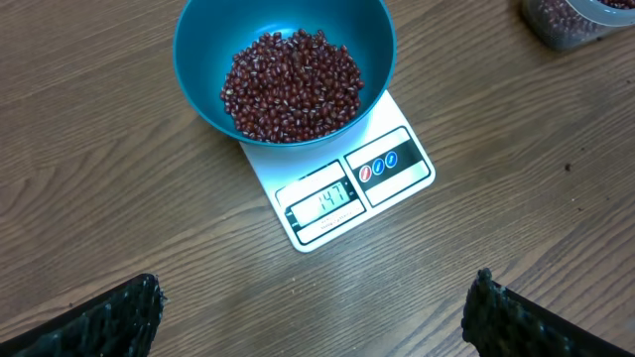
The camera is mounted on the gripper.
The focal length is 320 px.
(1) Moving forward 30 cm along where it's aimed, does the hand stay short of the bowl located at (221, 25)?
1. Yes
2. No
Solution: 2
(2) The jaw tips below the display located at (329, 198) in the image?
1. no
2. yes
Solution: 2
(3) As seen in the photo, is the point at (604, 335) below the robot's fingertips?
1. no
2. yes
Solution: 2
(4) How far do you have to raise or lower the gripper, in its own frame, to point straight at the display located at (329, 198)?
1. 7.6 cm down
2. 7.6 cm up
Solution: 1
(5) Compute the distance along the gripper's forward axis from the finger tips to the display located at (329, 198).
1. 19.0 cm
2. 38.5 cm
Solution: 1
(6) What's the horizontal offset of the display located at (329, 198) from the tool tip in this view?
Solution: 1.1 cm to the right
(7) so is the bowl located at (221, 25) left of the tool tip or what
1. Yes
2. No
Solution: 1
